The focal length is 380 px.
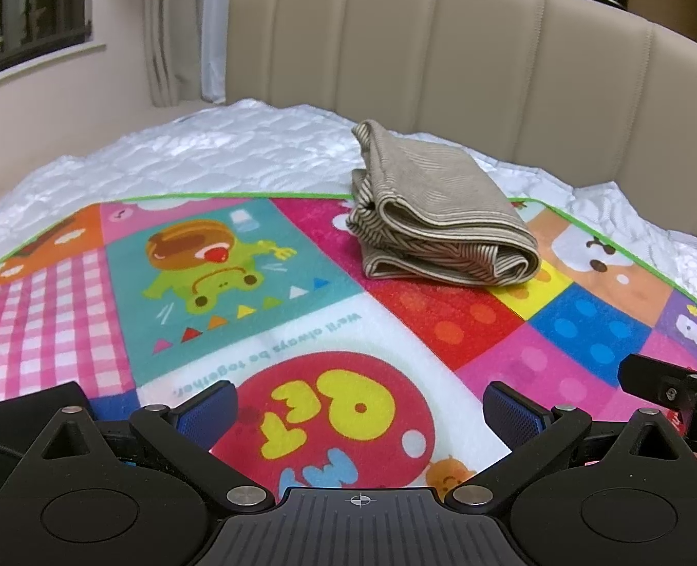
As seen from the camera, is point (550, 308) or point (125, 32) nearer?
point (550, 308)

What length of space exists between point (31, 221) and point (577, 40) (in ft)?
2.758

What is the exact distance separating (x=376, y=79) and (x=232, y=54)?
0.405 m

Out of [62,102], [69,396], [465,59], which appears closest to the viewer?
[69,396]

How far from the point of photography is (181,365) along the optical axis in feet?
0.775

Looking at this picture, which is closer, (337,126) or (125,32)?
(337,126)

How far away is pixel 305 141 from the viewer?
601mm

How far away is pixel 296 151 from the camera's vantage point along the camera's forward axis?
1.805 ft

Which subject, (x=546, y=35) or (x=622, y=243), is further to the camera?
(x=546, y=35)

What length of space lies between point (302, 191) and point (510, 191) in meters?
0.284

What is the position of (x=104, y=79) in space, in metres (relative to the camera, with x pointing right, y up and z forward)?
(-0.979, 0.815, 1.156)

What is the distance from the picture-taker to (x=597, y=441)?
7.5 cm

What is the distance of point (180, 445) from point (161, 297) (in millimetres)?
245

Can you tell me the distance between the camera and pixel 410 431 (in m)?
0.210

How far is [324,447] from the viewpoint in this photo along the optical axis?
19.8cm

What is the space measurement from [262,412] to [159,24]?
162.9cm

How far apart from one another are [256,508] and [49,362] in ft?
0.823

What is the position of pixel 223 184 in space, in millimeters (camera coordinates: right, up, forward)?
(-158, 124, 459)

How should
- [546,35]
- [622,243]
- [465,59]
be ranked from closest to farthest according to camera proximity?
[622,243], [546,35], [465,59]

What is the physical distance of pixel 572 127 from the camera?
500mm

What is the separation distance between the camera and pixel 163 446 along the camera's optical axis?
7.1cm

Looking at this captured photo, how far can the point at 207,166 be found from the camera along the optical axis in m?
0.510

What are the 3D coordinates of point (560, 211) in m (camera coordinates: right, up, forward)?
(0.264, 0.091, 0.426)
